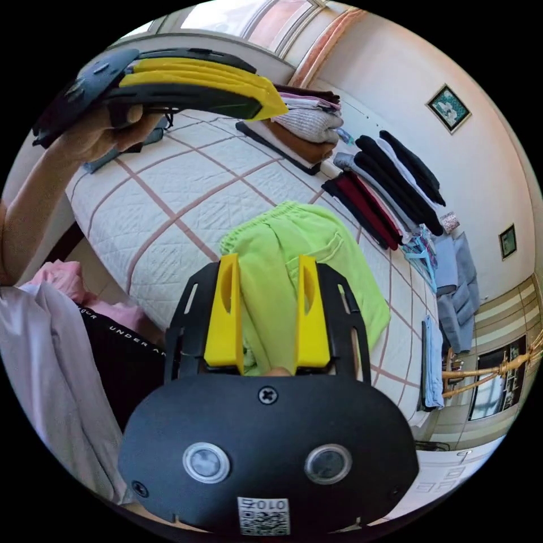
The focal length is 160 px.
Is point (206, 207) farther from the camera than point (389, 351), or is it the other way around?
a) point (389, 351)
b) point (206, 207)
a) point (389, 351)
Please tell me the depth of point (344, 188) as seen from the camera.
a) 9 in
b) 3 in
c) 16 in
d) 6 in
c) 16 in
Depth to point (190, 190), please.
a) 18 in
b) 10 in
c) 32 in
d) 5 in
b) 10 in
Given point (217, 203) and point (410, 289), return the one farther from the camera.
a) point (410, 289)
b) point (217, 203)
a) point (410, 289)
What is the depth value of point (371, 148)?
a) 11 in
b) 6 in
c) 4 in
d) 2 in
a) 11 in
Straight-line distance, point (344, 188) to point (389, 351)?
a) 10 in
b) 18 in
c) 34 in
d) 64 in
b) 18 in
What's the as-the-crow-flies distance from point (371, 148) to point (217, 203)?
a) 15 in
b) 9 in
a) 15 in
